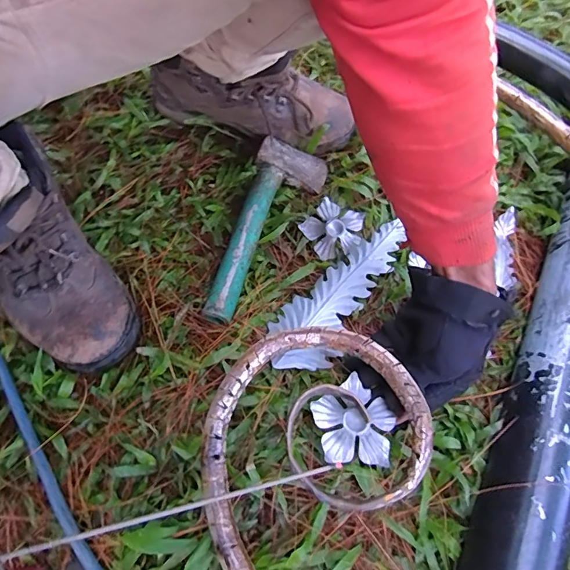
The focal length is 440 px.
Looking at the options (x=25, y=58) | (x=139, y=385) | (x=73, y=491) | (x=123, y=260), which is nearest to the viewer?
(x=25, y=58)

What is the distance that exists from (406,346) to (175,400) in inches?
9.22

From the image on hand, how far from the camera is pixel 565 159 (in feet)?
1.885

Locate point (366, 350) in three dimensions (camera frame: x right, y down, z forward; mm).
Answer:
(73, 59, 392)

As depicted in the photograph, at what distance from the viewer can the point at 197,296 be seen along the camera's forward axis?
1.628 feet

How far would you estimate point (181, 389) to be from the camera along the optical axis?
0.435 m

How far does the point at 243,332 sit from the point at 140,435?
0.143m

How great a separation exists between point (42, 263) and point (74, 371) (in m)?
0.115

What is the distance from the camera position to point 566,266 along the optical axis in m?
0.468

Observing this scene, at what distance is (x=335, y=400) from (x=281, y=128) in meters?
0.348

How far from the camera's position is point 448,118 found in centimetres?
27.7

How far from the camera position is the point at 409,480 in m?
0.343

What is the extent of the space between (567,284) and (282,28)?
37.4cm

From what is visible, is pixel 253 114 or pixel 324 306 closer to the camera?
pixel 324 306

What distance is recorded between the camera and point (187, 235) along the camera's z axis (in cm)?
53.2

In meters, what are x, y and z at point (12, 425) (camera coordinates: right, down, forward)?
(-0.269, 0.139, 0.431)

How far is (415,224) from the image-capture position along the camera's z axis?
35.2cm

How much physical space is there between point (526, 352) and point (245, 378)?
0.288 metres

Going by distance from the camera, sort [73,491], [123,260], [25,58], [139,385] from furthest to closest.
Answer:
[123,260] → [139,385] → [73,491] → [25,58]

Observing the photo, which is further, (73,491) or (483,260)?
(73,491)

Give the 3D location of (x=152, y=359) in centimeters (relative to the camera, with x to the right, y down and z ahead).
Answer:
(-13.7, 7.7, 45.1)

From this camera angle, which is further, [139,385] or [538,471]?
[139,385]

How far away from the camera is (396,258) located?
513mm
